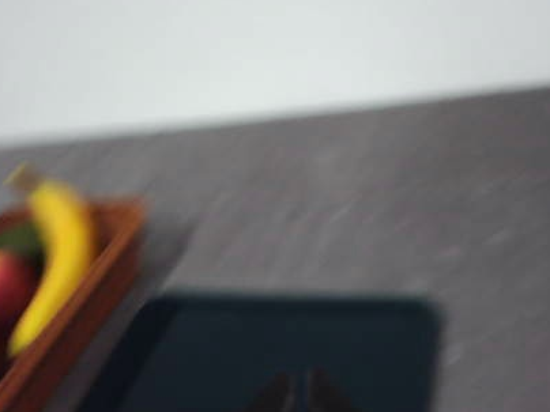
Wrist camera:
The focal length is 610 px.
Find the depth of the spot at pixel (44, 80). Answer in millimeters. I'd estimate 919 mm.
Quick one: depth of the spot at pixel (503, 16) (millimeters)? Maybe 668 mm.
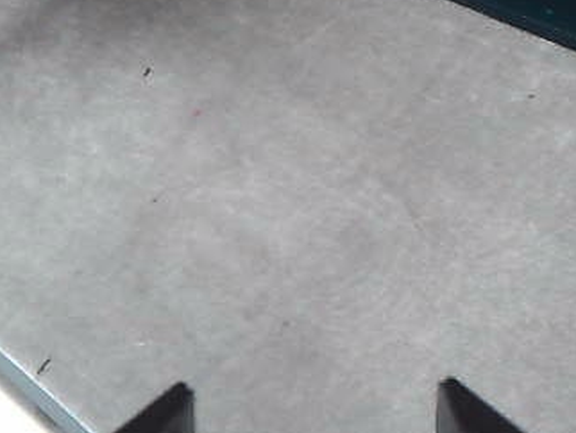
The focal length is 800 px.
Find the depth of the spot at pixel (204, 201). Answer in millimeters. I'd estimate 382 mm.
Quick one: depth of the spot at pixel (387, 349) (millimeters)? Maybe 323 mm.
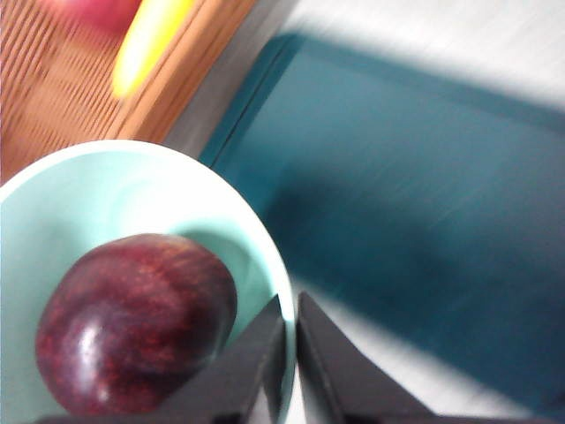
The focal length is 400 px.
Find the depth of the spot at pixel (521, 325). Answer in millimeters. I'd estimate 205 mm.
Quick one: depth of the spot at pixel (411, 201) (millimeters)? Maybe 238 mm.
